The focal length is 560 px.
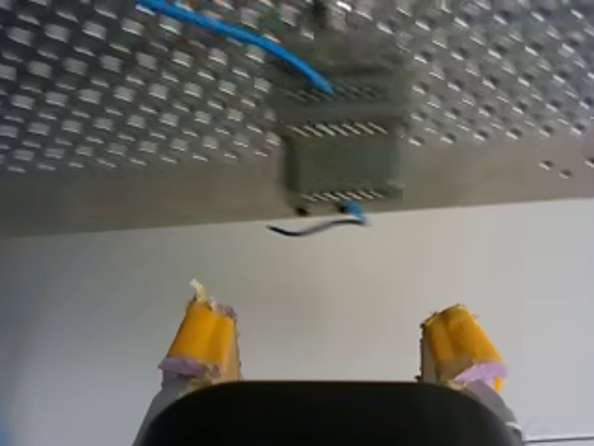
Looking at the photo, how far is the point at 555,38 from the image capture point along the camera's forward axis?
0.977 feet

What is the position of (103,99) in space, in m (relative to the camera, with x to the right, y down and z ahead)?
(-0.112, -0.071, 0.332)

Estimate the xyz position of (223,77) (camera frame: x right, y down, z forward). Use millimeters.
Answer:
(-41, -82, 319)

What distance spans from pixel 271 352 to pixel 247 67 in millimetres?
598

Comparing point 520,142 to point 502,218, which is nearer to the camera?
point 520,142

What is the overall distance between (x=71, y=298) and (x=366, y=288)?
485 millimetres

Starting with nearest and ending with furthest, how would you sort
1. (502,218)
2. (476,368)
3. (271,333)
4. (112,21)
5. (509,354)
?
1. (476,368)
2. (112,21)
3. (509,354)
4. (271,333)
5. (502,218)

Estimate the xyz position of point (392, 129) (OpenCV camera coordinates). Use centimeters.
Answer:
(6.0, -5.8, 34.7)

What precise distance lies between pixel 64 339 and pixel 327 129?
713 millimetres

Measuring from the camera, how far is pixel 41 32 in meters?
0.300

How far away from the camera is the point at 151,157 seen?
0.367 m

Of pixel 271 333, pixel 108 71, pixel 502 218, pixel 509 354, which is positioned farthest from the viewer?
pixel 502 218

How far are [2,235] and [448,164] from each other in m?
0.328

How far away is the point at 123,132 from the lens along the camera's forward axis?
13.91 inches

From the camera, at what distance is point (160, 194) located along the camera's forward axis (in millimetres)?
393

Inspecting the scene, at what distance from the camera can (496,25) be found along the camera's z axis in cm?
29.3

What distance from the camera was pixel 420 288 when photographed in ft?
2.893

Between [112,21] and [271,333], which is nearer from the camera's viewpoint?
[112,21]

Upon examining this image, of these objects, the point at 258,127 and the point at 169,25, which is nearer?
the point at 169,25

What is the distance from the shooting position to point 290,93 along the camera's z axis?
12.89 inches

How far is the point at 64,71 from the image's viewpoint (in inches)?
12.49

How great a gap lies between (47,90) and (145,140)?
0.060m

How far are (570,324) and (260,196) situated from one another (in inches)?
25.00
